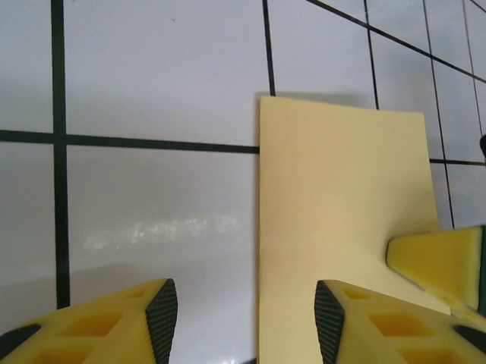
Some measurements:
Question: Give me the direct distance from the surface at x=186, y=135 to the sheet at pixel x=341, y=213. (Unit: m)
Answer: Around 0.094 metres, point to point.

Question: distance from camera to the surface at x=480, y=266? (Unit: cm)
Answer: Looks like 12.7 centimetres.

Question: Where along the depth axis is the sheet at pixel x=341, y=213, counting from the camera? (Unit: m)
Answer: The camera is 0.165 metres from the sheet at pixel x=341, y=213.

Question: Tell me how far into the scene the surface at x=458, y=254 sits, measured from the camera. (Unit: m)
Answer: Around 0.131 metres.

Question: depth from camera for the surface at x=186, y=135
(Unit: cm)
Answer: About 13.2 centimetres from the camera.

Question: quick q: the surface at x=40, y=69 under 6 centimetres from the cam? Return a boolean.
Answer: False

